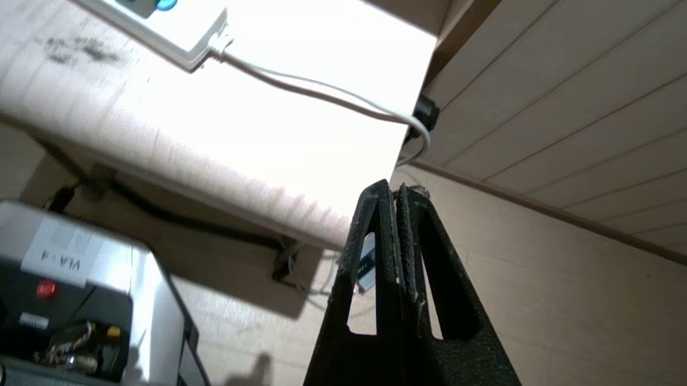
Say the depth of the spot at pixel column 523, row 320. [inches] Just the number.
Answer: 51
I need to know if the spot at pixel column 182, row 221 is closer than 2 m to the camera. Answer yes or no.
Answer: Yes
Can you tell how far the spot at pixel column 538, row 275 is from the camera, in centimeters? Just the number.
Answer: 135
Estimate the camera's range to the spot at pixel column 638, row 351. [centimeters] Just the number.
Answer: 135
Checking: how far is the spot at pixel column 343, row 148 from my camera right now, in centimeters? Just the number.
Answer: 39
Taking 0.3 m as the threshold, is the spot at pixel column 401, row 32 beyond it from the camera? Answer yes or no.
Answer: Yes
